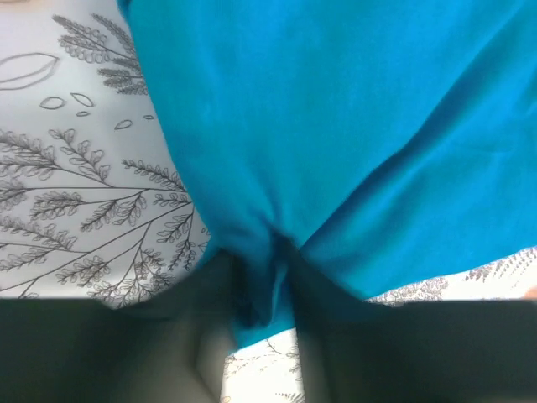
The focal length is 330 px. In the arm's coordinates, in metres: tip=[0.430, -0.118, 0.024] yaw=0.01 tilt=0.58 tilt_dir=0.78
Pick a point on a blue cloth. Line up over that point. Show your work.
Blue cloth: at (364, 129)
Where the gripper would land: (258, 244)
Offset right in the image ≈ 0.047 m
Offset up in the image ≈ 0.049 m
Image right, in the arm's axes = (cos(yaw), sin(yaw)) = (cos(0.01), sin(0.01)) = (1.000, 0.010)
Image up, in the arm's axes = (-sin(yaw), cos(yaw)) = (-0.010, 1.000)
Move = offset right × image right + offset up × image up = 0.047 × (1.000, 0.010) + 0.049 × (-0.010, 1.000) = (0.047, 0.049) m
Target = tip + move = (0.430, -0.118) + (0.047, 0.049) = (0.477, -0.069) m
Length of the move = √(0.047² + 0.049²) = 0.068 m
Lined up before the move (within 0.02 m)? 0.068 ≥ 0.02, so no
